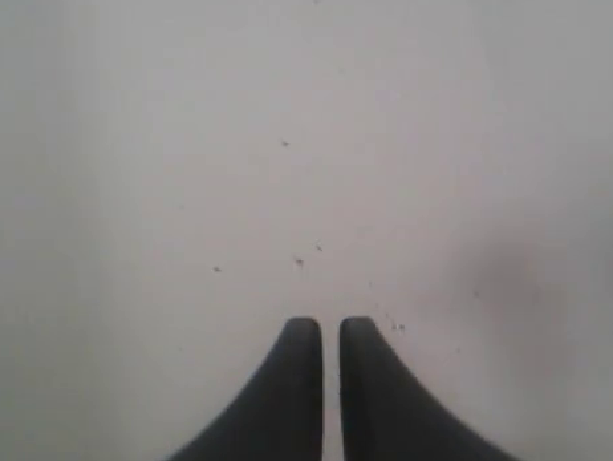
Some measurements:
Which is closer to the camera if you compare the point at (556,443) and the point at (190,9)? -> point at (190,9)
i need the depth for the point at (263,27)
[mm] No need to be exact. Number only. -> 584
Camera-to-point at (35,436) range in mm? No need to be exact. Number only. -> 663
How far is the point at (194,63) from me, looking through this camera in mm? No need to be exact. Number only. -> 589
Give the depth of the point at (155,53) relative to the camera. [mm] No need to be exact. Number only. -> 585
